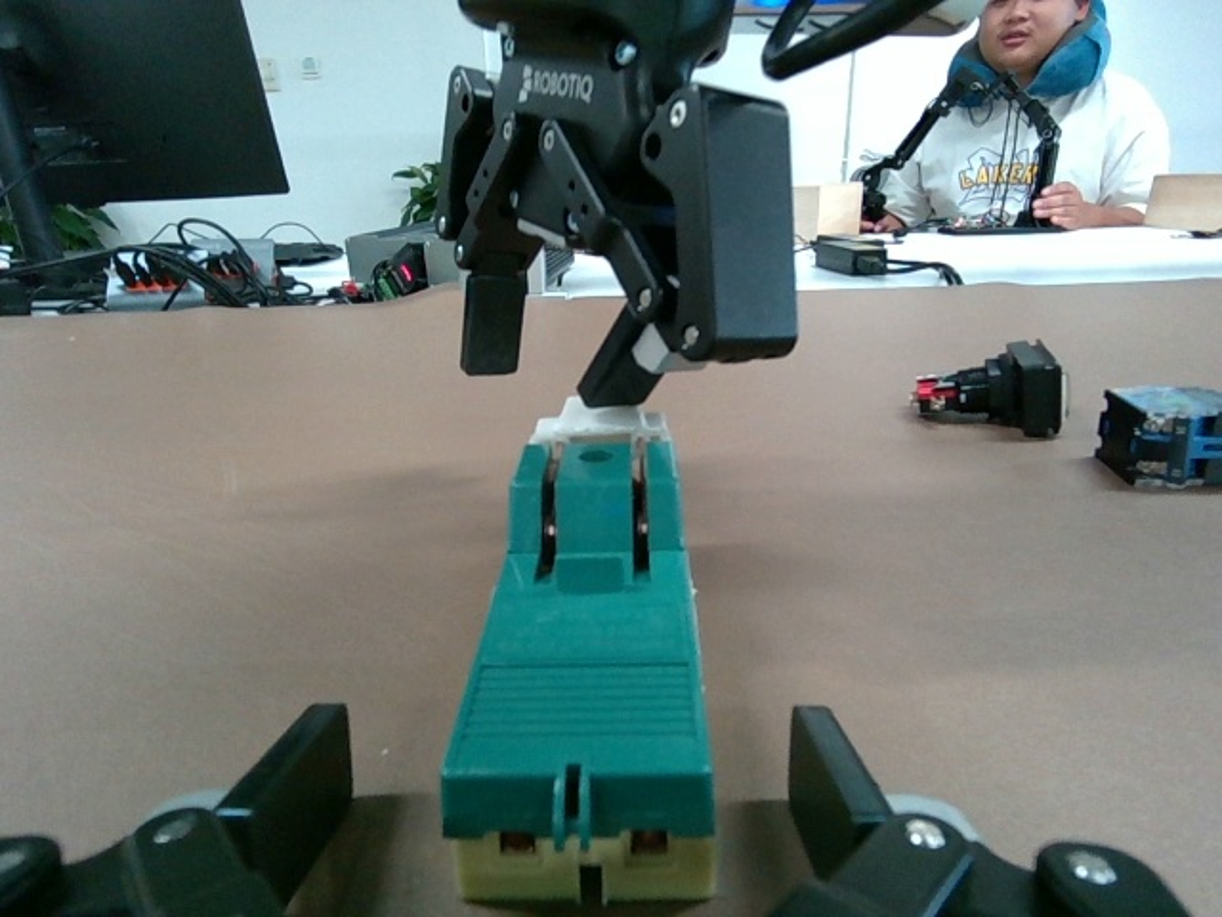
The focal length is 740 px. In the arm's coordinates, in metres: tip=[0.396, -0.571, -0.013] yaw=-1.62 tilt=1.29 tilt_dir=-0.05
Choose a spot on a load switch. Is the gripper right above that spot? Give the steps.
Load switch: pixel (579, 707)
Where the gripper would land: (570, 746)
Gap right in the picture ≈ 0.005 m
Gap up in the picture ≈ -0.027 m (measured in the arm's xy plane; from this camera angle, the point appears above the landing spot)
Picture right, in the arm's axes = (cos(yaw), sin(yaw)) = (cos(-1.62), sin(-1.62)) = (-0.049, -0.999)
Picture up, in the arm's axes = (-sin(yaw), cos(yaw)) = (0.999, -0.049)
Move = gap right · picture right + gap up · picture up = 0.005 · (-0.049, -0.999) + (-0.027) · (0.999, -0.049) = (-0.027, -0.004) m
New position = tip + move = (0.396, -0.571) + (-0.027, -0.004) = (0.369, -0.575) m
Length of the move = √((-0.027)² + (-0.004)²) = 0.027 m
Lined up (within 0.02 m)? 0.027 ≥ 0.02, so no
